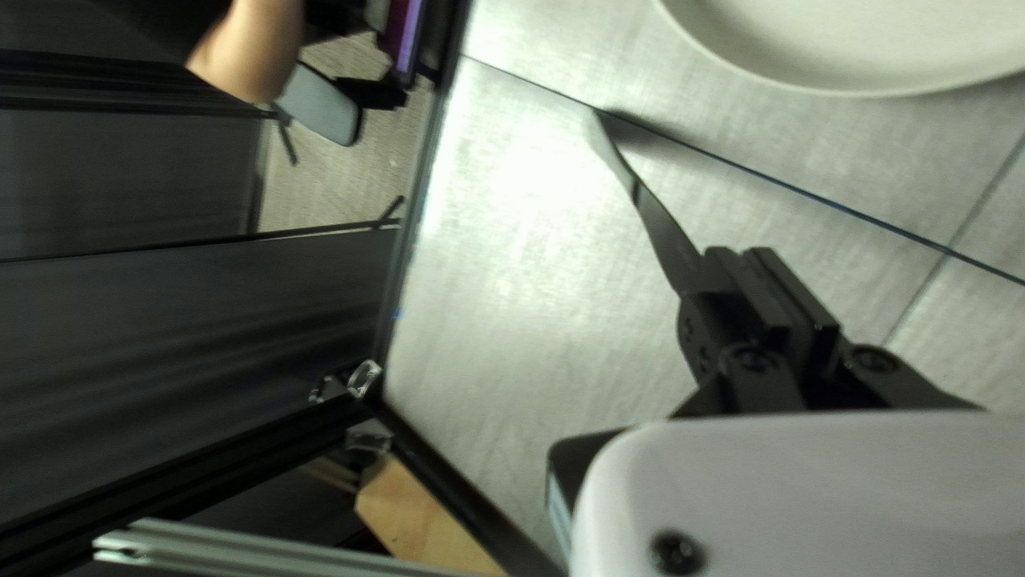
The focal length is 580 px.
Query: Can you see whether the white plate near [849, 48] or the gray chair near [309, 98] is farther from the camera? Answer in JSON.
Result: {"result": "gray chair"}
